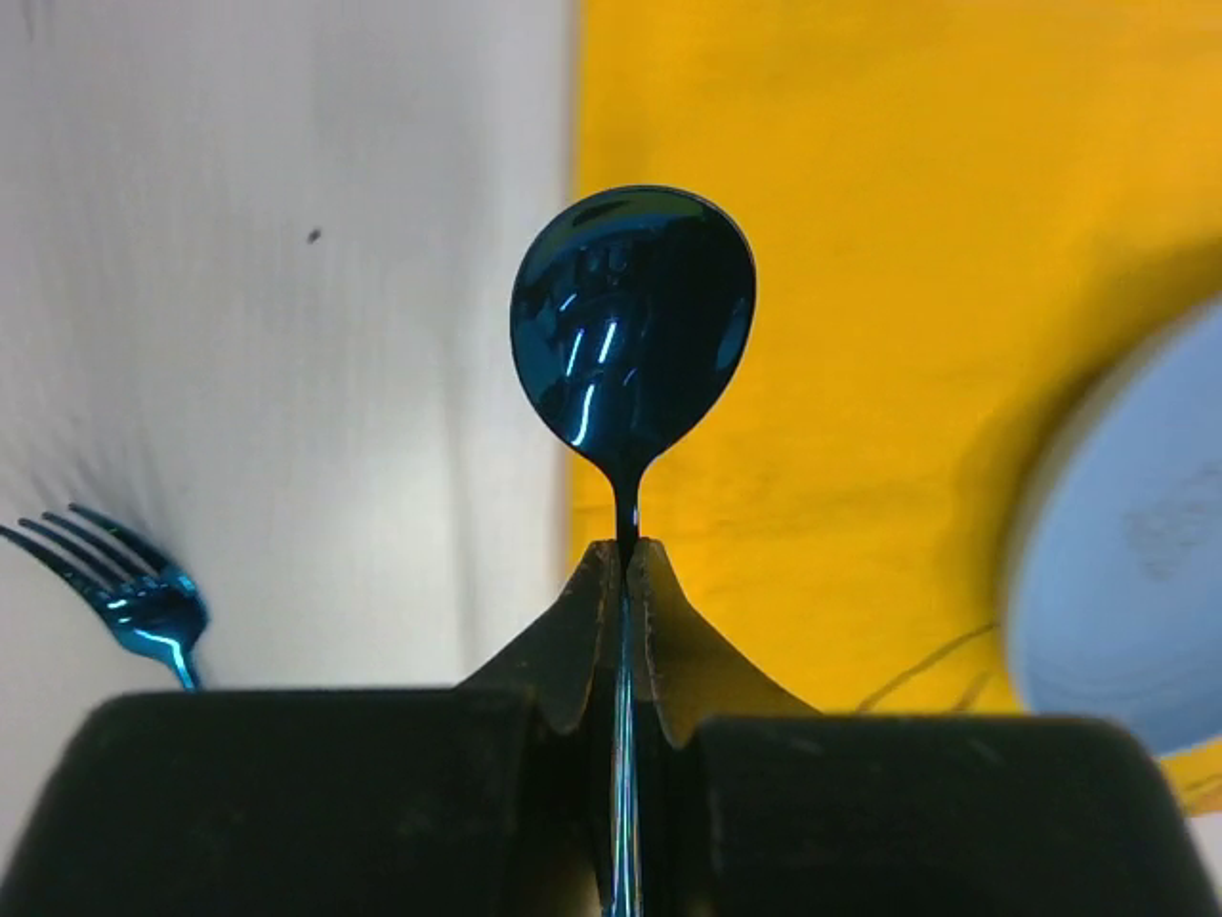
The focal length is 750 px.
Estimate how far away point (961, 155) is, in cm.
20.6
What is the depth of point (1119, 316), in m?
0.243
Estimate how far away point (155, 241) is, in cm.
16.4
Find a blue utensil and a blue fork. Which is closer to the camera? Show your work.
Blue utensil: pixel (634, 291), depth ≈ 12.1 cm
Blue fork: pixel (149, 606), depth ≈ 19.3 cm
Compare the depths: 12.1 < 19.3
Closer: blue utensil
